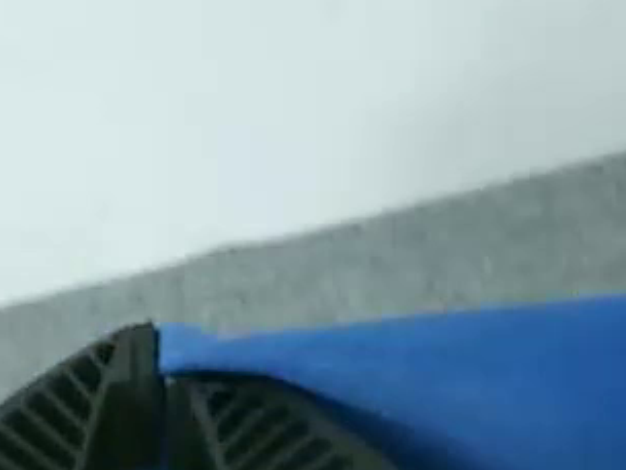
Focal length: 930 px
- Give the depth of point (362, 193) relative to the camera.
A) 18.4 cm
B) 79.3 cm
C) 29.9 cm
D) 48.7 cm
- D)
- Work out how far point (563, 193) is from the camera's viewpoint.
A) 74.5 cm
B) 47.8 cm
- B)
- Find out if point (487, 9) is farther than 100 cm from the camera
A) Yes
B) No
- B)
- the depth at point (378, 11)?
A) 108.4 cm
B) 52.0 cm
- B)
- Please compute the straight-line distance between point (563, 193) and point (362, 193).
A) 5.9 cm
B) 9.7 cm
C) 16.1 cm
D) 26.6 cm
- B)
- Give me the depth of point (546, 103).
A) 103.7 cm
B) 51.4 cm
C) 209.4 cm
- B)
